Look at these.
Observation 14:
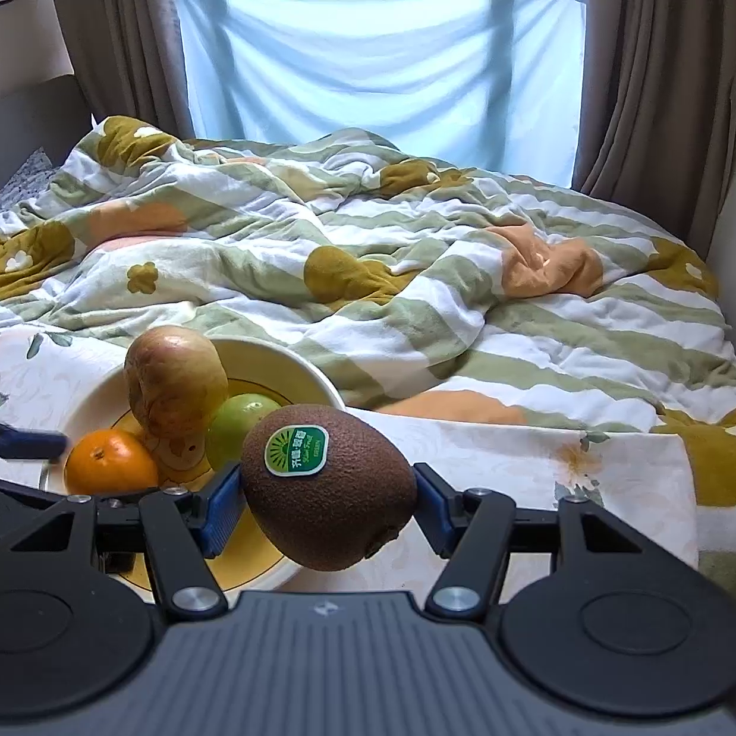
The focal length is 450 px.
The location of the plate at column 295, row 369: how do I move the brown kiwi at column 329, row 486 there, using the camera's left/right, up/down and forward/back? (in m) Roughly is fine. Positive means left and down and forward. +0.02, -0.03, +0.17
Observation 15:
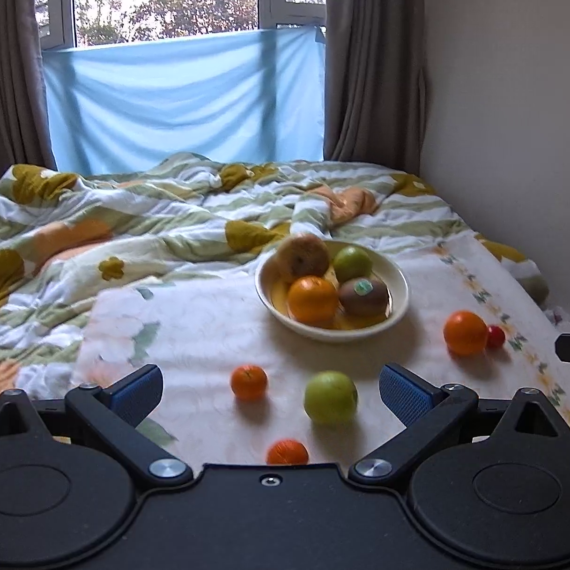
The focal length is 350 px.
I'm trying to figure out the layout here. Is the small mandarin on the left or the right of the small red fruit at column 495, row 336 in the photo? left
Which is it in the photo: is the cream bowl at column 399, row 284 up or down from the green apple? up
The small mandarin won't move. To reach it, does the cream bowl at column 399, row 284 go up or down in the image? down
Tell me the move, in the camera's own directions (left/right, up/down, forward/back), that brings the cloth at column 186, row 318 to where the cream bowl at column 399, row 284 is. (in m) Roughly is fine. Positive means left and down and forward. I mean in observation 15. -0.27, -0.04, +0.01
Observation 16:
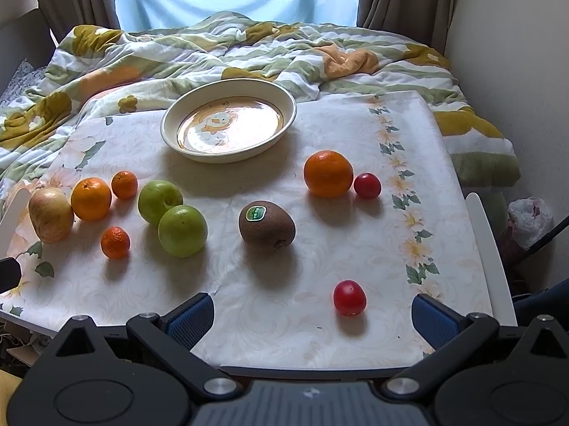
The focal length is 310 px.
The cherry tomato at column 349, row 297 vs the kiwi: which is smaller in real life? cherry tomato
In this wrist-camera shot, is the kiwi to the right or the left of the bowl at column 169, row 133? right
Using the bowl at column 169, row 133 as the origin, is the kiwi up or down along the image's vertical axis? down
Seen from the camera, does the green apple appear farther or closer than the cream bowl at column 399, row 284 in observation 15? closer
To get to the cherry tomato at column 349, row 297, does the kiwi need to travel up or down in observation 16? down
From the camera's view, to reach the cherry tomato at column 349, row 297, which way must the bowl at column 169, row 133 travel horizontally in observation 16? right
